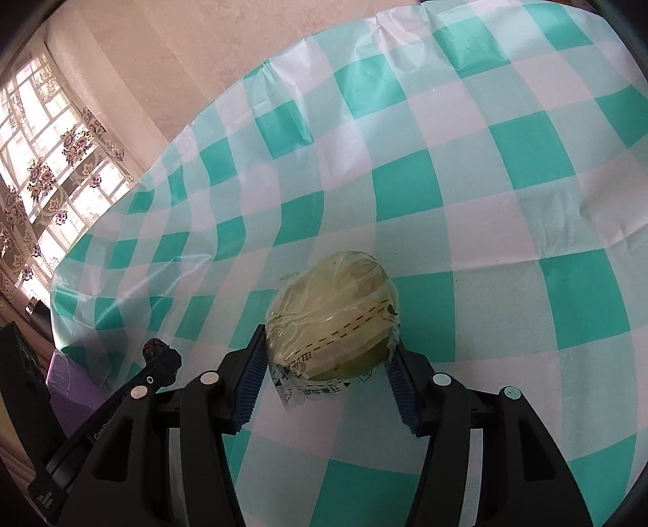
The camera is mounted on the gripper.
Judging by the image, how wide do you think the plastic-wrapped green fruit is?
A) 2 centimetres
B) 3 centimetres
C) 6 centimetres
C
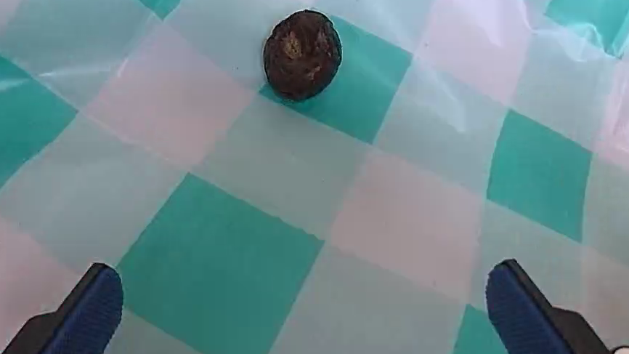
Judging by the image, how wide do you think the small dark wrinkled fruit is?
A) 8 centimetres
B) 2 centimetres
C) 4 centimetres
C
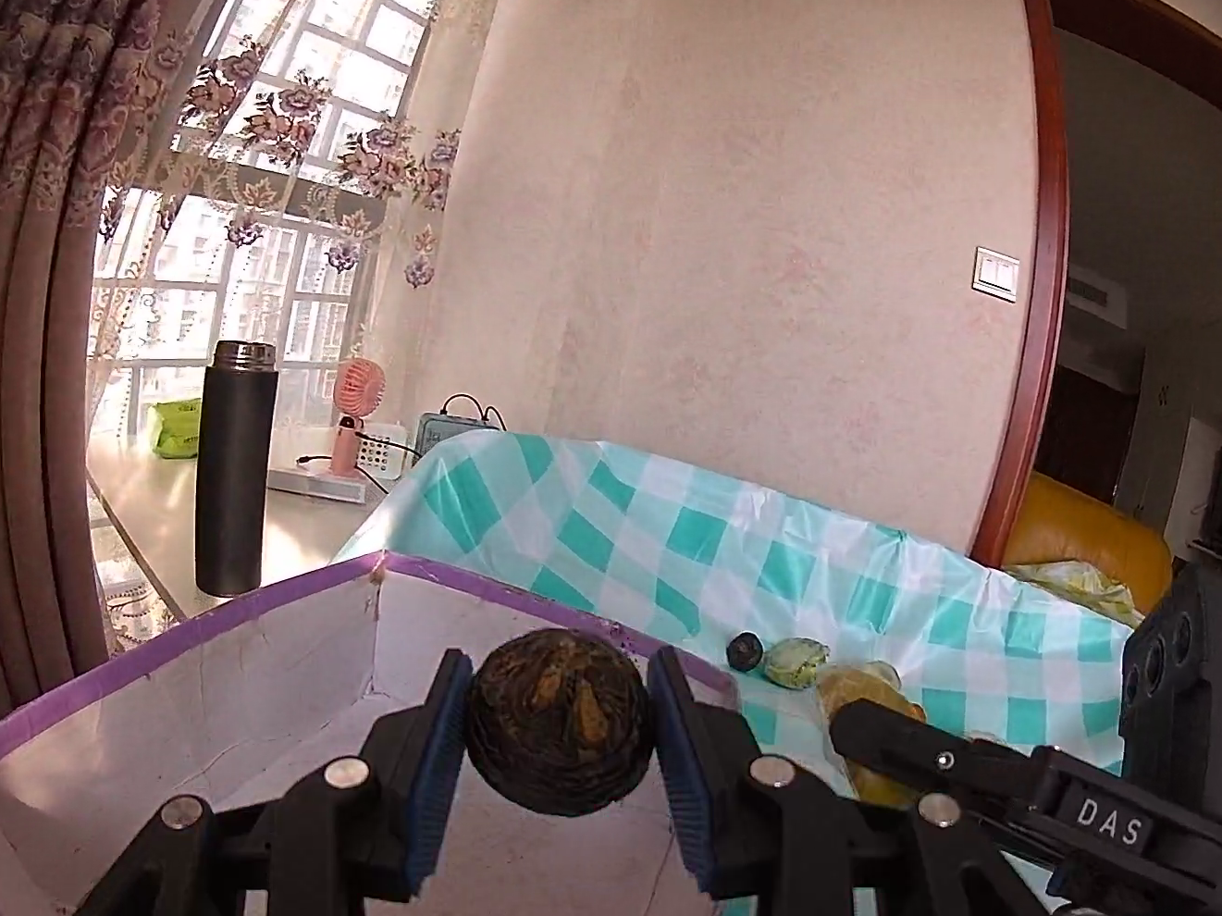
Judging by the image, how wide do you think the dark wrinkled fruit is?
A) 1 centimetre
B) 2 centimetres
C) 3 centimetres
C
